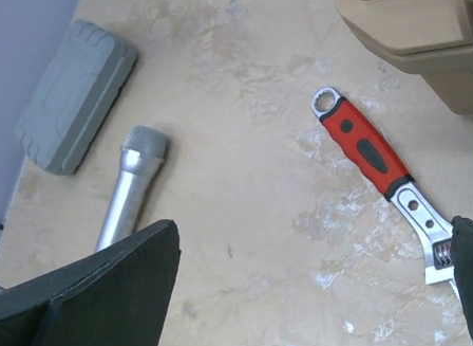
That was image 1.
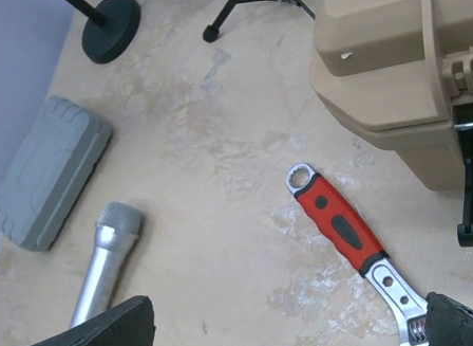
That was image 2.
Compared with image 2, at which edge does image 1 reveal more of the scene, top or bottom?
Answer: Bottom
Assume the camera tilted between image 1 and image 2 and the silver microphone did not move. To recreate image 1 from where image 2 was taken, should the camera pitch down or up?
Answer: Down
